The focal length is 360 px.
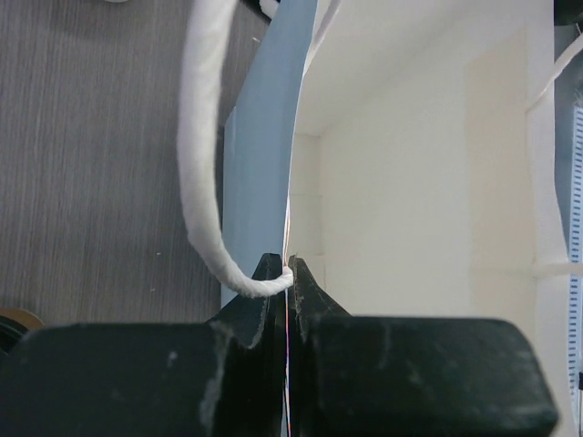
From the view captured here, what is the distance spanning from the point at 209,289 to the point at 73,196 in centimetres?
15.2

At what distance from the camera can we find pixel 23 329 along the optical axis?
226 millimetres

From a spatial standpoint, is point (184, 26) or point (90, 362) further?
point (184, 26)

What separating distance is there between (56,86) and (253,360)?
1.184ft

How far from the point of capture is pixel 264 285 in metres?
0.105

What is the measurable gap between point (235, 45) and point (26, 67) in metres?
0.192

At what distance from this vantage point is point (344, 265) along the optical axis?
1.059 feet

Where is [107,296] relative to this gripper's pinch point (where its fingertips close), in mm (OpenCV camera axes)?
(-166, 51, 175)

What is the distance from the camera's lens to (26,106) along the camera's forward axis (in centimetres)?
30.1

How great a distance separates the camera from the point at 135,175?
336 mm

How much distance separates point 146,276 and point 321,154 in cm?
20.8

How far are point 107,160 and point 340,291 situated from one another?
0.804 ft

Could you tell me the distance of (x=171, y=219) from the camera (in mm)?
349

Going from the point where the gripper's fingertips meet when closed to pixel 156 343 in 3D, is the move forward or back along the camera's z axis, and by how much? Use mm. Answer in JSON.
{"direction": "back", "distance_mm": 116}

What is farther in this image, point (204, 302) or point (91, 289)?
point (204, 302)

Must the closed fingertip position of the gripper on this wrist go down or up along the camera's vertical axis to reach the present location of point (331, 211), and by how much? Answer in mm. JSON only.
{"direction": "up", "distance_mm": 27}

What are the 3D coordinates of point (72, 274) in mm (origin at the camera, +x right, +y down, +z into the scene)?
(-194, 48, 313)

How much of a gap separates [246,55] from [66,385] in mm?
406

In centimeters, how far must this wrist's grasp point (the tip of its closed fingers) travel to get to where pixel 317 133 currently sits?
23.5

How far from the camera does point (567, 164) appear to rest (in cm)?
63.6

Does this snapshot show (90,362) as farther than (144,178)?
No

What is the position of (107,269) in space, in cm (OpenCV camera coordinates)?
(-16.9, 4.5, 32.5)

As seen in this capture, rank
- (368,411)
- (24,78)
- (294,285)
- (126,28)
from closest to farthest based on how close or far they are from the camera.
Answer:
(368,411), (294,285), (24,78), (126,28)

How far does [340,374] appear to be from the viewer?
0.032 m

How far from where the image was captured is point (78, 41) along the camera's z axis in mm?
319

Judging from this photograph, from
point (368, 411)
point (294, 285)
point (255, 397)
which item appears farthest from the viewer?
point (294, 285)

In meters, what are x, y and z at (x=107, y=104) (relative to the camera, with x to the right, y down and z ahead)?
(-0.171, -0.107, 0.327)
